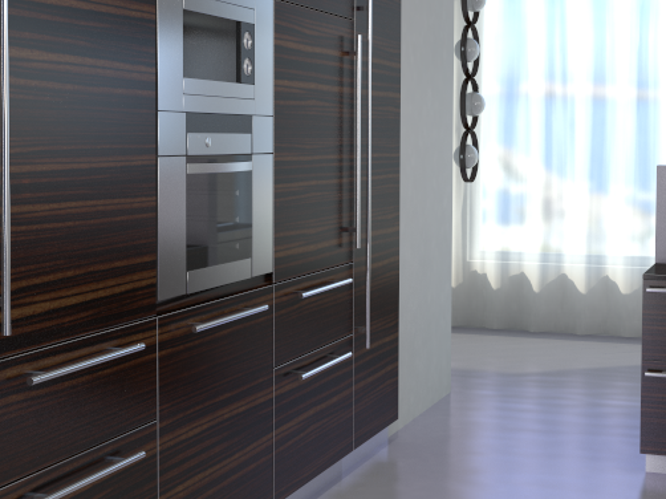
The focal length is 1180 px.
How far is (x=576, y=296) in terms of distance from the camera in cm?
840

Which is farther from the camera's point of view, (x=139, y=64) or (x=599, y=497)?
(x=599, y=497)

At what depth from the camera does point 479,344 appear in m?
8.09

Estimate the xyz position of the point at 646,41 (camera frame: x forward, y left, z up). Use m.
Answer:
(8.09, -2.20, 1.46)

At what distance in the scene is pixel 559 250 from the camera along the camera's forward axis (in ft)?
27.7

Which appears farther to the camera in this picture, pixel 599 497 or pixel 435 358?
pixel 435 358

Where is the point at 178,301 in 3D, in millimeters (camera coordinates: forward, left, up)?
(3592, 464, -156)

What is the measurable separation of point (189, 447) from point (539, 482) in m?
1.81

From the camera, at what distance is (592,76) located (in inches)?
323

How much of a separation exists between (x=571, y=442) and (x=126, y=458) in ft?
9.26

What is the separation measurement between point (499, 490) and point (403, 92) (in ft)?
6.45

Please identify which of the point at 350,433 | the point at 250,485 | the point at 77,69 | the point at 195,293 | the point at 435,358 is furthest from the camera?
the point at 435,358

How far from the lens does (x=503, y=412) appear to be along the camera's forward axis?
6109mm

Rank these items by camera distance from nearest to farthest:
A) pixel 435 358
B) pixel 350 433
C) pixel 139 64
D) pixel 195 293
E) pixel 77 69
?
1. pixel 77 69
2. pixel 139 64
3. pixel 195 293
4. pixel 350 433
5. pixel 435 358

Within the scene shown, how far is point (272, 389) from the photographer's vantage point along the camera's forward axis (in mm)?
4208

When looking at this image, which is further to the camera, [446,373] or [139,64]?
[446,373]

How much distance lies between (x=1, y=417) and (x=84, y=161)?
0.68 metres

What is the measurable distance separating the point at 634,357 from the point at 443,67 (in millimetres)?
2548

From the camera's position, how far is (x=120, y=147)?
3214 millimetres

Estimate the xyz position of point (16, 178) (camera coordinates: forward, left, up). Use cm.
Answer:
(281, 74, 17)

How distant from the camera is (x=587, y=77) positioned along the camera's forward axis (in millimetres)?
8217

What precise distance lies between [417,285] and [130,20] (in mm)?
2996

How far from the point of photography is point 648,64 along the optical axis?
8.10m
